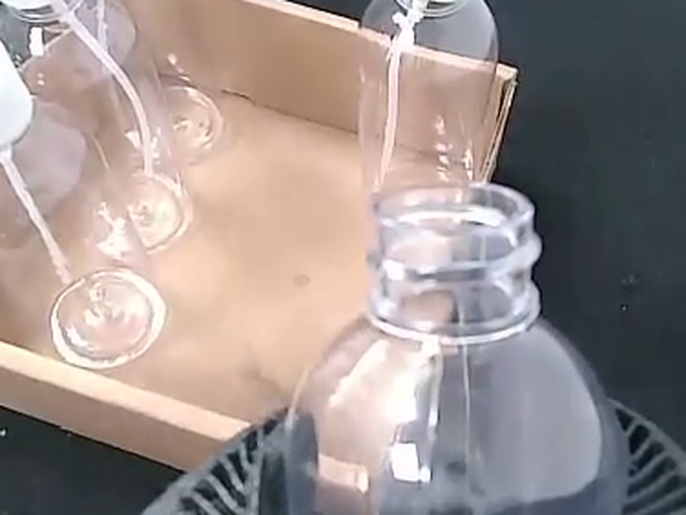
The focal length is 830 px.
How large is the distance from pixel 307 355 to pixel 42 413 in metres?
0.079

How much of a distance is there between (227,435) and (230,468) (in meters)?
0.099

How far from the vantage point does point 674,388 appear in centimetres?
25.4

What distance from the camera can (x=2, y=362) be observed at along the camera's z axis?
22.2cm

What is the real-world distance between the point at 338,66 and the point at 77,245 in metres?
0.107

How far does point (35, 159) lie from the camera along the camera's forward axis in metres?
0.203

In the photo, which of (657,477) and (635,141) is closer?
(657,477)

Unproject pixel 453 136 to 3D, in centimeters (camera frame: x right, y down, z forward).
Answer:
(3.4, -3.7, 25.3)

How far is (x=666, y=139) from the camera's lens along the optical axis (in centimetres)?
30.1

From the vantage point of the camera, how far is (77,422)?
0.249m

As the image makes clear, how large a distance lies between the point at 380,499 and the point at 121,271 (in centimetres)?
19.2

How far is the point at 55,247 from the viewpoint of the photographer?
0.227 meters

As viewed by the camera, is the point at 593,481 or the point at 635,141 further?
the point at 635,141

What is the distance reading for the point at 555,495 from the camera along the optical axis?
9.8 cm

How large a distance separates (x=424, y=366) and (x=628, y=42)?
0.876 ft

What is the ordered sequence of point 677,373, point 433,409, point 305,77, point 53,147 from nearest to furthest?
point 433,409 → point 53,147 → point 677,373 → point 305,77

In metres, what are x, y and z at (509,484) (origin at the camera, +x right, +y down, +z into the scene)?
(0.020, 0.027, 0.097)

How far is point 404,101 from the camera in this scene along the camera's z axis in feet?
0.791

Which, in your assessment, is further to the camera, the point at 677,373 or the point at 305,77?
the point at 305,77

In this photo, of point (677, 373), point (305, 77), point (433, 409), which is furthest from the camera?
point (305, 77)

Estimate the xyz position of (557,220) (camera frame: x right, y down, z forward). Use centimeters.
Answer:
(7.5, -1.3, 28.7)

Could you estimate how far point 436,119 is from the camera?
0.246 meters
